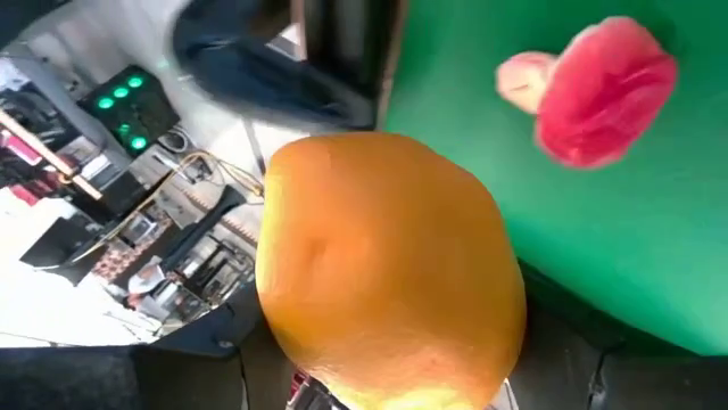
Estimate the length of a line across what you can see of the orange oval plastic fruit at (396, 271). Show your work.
Real size ~ 5.8 cm
Opposite edges: (257, 271), (519, 271)
Size in pixels = 519 - 257 = 262 px
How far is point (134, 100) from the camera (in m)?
2.556
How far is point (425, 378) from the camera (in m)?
0.074
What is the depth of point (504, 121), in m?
0.111
